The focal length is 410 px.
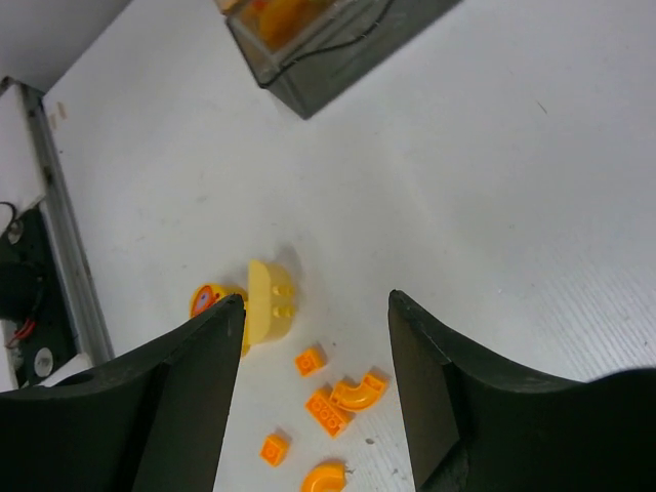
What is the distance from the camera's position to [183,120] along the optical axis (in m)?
0.403

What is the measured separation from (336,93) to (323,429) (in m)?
0.262

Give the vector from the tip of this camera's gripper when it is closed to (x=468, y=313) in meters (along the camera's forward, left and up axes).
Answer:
(0.116, -0.096, -0.023)

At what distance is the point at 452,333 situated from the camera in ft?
0.329

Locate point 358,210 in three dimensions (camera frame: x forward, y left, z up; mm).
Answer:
(309, -21, 29)

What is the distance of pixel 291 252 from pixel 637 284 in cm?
23.0

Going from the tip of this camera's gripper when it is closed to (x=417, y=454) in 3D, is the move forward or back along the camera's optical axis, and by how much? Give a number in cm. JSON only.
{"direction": "back", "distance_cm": 4.8}

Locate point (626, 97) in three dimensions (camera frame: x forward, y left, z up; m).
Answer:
(0.245, -0.182, 0.093)

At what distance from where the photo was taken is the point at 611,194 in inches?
9.49

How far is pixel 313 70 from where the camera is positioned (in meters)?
0.311

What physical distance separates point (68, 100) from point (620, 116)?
1.865ft

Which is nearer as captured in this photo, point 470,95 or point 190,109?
point 470,95

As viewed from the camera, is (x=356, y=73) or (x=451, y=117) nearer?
(x=451, y=117)

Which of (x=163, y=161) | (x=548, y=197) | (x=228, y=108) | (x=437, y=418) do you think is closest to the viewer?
(x=437, y=418)

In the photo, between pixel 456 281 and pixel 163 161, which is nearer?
pixel 456 281

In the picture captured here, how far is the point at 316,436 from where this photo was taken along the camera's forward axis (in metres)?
0.296

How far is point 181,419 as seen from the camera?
0.087 m

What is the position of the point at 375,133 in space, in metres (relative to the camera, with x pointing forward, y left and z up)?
(0.313, -0.035, 0.089)

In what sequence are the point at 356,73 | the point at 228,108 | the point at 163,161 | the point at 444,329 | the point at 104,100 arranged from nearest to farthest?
the point at 444,329 → the point at 356,73 → the point at 228,108 → the point at 163,161 → the point at 104,100

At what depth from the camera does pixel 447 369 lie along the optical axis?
0.256 ft

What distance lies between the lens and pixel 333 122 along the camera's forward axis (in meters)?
0.330

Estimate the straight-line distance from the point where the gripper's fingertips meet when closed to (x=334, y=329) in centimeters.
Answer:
15.9

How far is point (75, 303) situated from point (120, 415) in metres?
0.435

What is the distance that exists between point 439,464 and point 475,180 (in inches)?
8.97

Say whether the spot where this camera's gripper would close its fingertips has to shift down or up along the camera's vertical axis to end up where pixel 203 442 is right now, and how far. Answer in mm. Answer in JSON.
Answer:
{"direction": "down", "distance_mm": 29}

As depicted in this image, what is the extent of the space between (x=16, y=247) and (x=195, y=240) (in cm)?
26.9

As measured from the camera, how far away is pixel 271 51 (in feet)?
1.182
